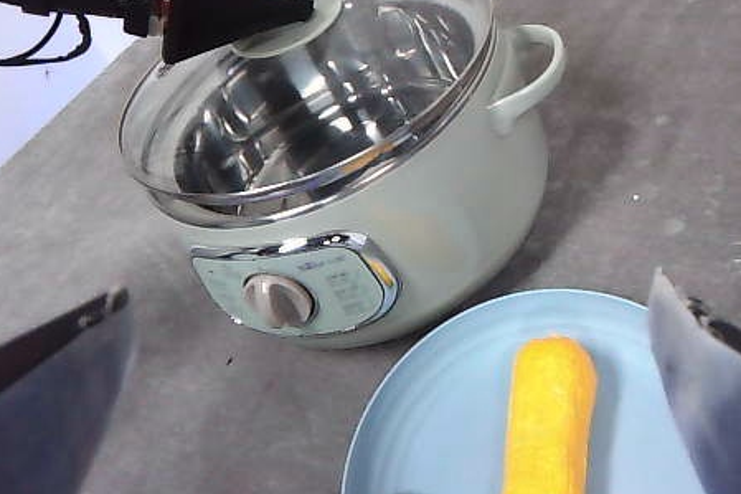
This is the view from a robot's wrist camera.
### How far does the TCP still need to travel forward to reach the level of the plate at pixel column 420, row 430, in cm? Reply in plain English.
I'd say 20.8 cm.

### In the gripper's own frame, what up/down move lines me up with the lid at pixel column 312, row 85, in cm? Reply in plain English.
The gripper's vertical error to the lid at pixel column 312, row 85, expressed in its own frame, is 7.1 cm down.

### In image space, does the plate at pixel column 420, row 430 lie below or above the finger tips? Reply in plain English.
In the camera image, the plate at pixel column 420, row 430 is below the finger tips.

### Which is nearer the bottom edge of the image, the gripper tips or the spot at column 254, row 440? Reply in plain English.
The spot at column 254, row 440 is nearer the bottom of the image than the gripper tips.

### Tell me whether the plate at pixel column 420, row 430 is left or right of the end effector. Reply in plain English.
Looks like right.

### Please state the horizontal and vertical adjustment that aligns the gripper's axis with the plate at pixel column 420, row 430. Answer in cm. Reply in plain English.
The in-plane displacement from the gripper axis to the plate at pixel column 420, row 430 amounts to 1.3 cm to the right and 20.7 cm down.

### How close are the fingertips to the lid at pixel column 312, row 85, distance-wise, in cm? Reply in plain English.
It's 42.7 cm.

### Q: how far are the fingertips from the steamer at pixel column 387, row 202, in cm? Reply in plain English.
Approximately 24.4 cm.

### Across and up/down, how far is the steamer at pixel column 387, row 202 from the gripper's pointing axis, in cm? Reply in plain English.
The gripper should go 0.5 cm to the left and 8.2 cm down.

